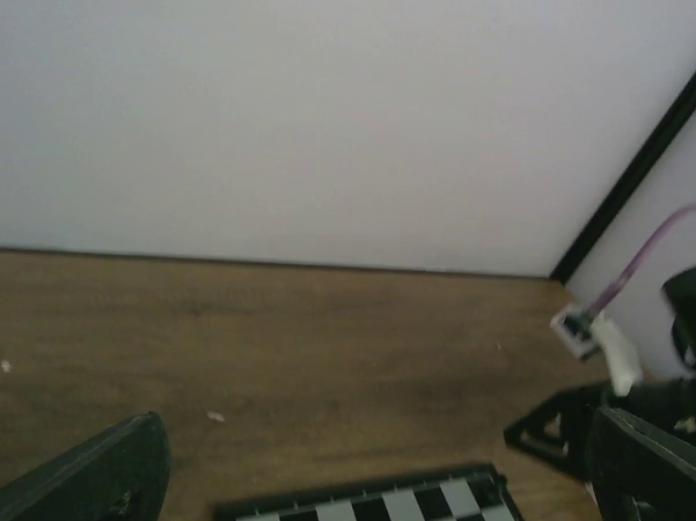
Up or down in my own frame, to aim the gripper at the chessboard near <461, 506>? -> down
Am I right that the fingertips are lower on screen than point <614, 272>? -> Yes
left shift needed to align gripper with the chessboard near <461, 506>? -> No
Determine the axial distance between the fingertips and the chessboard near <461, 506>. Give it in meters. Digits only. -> 0.220
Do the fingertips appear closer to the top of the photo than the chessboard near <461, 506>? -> Yes
